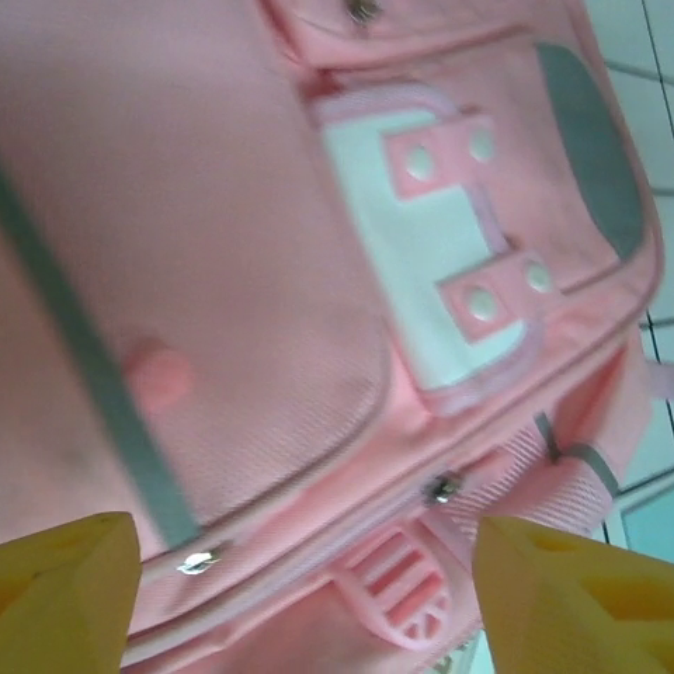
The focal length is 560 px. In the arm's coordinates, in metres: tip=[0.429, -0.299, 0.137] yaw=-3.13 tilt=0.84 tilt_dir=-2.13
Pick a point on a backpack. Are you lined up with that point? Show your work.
Backpack: at (202, 253)
Going straight down, the gripper lands at: (180, 513)
Gap right in the picture ≈ 0.002 m
Gap up in the picture ≈ 0.071 m
Picture right, in the arm's axes = (cos(yaw), sin(yaw)) = (cos(-3.13), sin(-3.13)) = (-1.000, -0.012)
Picture up, in the arm's axes = (-sin(yaw), cos(yaw)) = (0.012, -1.000)
Move = gap right × picture right + gap up × picture up = 0.002 × (-1.000, -0.012) + 0.071 × (0.012, -1.000) = (-0.001, -0.071) m
Target = tip + move = (0.429, -0.299) + (-0.001, -0.071) = (0.428, -0.370) m
Distance to move = √((-0.001)² + (-0.071)²) = 0.071 m
Lined up (within 0.02 m)? 0.071 ≥ 0.02, so no
